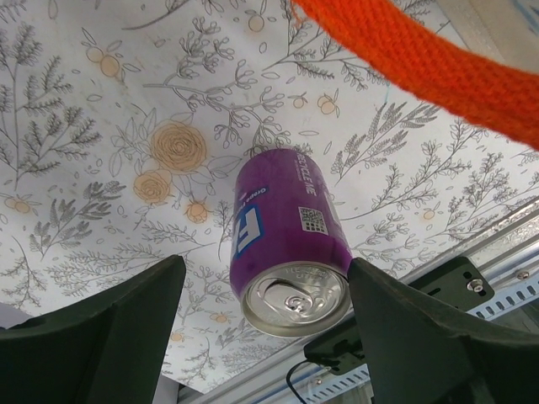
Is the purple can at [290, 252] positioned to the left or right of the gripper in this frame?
Right.
